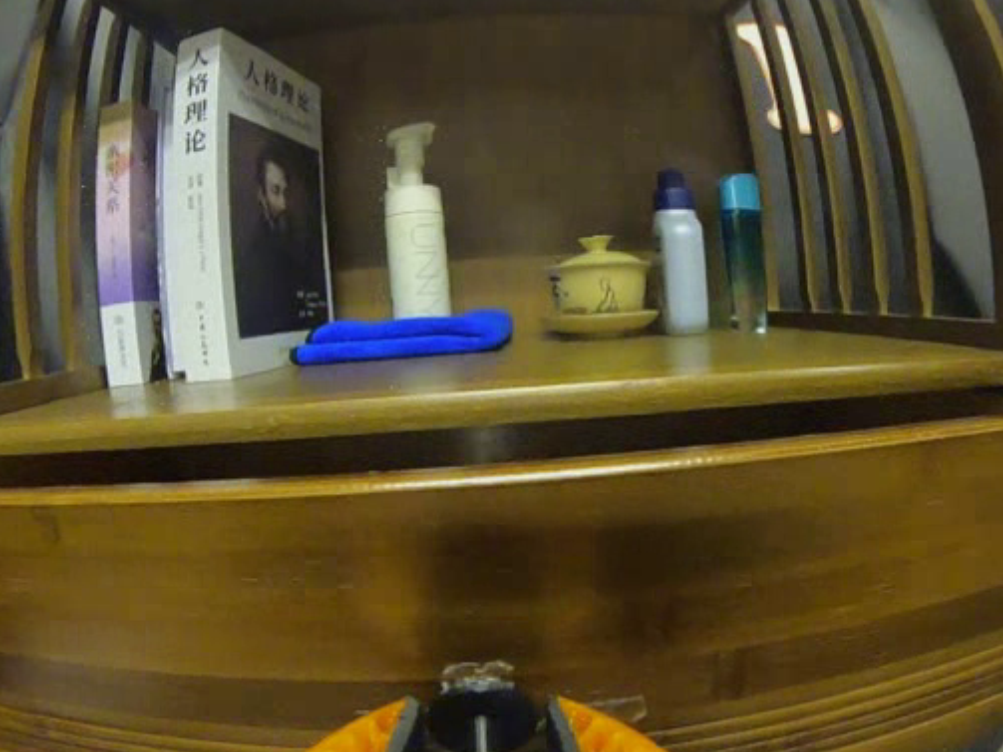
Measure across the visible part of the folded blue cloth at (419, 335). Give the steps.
Physical size ≈ 13.9 cm
Edge pixels: (299, 346), (511, 328)
Size in the image = √((511 - 299)² + (346 - 328)²) = 213 px
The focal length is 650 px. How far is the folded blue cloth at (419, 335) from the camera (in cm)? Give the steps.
Depth = focal length × physical size / size in the image = 650 × 13.9 / 213 = 42.4 cm
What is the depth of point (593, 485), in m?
0.134
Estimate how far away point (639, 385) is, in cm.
21.9
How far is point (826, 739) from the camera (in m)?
0.146
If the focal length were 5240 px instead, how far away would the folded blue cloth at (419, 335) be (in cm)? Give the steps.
Depth = focal length × physical size / size in the image = 5240 × 13.9 / 213 = 342.0 cm
